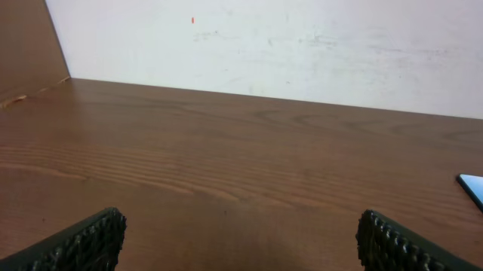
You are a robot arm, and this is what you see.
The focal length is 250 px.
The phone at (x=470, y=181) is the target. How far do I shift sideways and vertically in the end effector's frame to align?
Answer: Right by 0.344 m, down by 0.152 m.
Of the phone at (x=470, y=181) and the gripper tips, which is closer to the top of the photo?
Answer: The phone at (x=470, y=181).
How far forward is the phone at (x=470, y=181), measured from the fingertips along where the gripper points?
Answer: 0.229 m.
